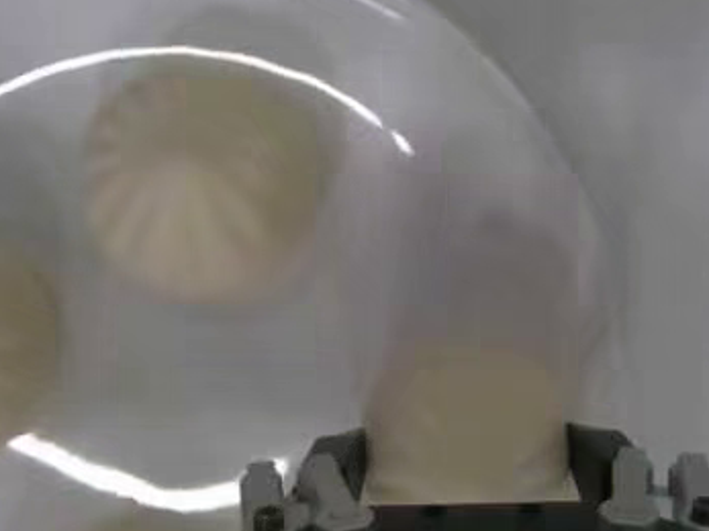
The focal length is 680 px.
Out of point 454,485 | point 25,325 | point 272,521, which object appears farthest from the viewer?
point 25,325

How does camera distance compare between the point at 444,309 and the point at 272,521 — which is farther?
the point at 444,309

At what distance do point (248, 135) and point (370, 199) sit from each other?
5.2 centimetres

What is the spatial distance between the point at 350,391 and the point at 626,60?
188 millimetres

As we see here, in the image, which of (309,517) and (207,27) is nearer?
(309,517)

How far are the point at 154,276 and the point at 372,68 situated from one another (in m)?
0.12

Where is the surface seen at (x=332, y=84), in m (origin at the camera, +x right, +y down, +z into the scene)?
(-0.008, -0.070, 0.272)

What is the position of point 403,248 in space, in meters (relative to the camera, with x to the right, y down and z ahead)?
(0.021, -0.007, 0.274)

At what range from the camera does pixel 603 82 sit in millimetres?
290

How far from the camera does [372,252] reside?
0.28 metres

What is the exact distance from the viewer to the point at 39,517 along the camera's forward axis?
26.8 cm

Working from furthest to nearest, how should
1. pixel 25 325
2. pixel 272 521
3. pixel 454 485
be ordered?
pixel 25 325 → pixel 454 485 → pixel 272 521

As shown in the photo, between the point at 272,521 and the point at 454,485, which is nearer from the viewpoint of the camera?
the point at 272,521

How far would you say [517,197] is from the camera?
10.62 inches

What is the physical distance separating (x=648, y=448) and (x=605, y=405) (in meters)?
0.03

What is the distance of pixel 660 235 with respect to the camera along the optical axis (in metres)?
0.29

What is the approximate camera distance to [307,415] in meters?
0.27

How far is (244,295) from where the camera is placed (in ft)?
0.90

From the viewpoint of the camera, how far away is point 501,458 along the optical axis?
22.0 cm

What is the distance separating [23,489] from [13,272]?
0.08 m

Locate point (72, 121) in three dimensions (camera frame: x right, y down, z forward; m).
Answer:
(-0.103, -0.053, 0.271)

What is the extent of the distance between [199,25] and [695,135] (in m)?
0.21

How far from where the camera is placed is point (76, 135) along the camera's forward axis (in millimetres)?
271
